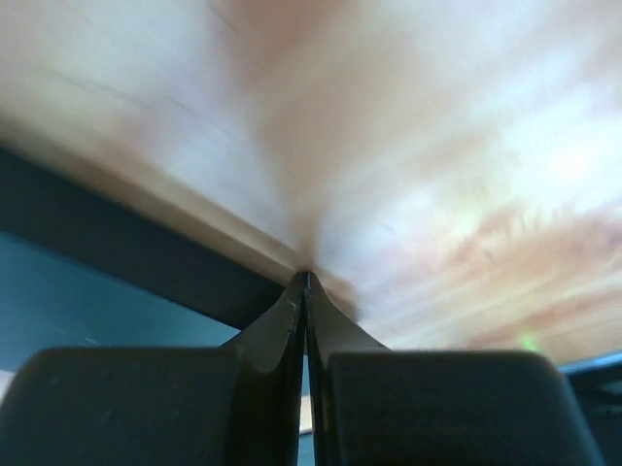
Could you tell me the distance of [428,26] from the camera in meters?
0.077

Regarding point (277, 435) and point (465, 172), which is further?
point (465, 172)

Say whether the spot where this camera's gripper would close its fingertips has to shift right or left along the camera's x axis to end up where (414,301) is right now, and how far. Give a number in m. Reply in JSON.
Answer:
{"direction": "right", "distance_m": 0.048}

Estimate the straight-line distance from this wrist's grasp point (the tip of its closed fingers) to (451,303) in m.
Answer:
0.067

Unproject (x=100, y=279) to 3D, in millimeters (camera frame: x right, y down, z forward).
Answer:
(-72, 17, 131)

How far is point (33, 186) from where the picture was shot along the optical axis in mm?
105

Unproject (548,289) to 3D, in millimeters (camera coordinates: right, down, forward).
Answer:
(101, 25, 156)

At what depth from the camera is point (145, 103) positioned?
8.9 centimetres

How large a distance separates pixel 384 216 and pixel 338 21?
0.061 meters

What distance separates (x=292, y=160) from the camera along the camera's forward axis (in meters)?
0.103

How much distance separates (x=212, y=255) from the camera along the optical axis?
134 millimetres

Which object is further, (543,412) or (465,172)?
(465,172)

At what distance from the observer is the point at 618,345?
20.2 centimetres

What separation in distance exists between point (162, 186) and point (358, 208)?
0.059m

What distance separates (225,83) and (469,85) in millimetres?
56

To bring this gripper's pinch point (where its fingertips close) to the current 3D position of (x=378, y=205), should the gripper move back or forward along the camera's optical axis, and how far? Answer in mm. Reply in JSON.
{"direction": "back", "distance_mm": 32}

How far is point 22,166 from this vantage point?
0.332ft

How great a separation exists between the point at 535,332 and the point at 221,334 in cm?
15.4

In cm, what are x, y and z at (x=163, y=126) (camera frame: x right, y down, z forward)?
(-3.6, -2.6, 9.4)

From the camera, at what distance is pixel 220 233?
0.411ft

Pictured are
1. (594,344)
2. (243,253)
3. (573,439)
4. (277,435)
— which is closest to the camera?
(573,439)

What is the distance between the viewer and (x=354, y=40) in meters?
0.079

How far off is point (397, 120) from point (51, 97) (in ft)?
0.271

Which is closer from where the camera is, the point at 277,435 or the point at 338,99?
the point at 277,435

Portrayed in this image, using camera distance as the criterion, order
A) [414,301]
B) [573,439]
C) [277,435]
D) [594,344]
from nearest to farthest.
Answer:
[573,439] < [277,435] < [414,301] < [594,344]

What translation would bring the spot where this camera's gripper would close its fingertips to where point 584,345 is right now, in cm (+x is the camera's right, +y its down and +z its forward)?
(15.2, 4.1, 5.2)
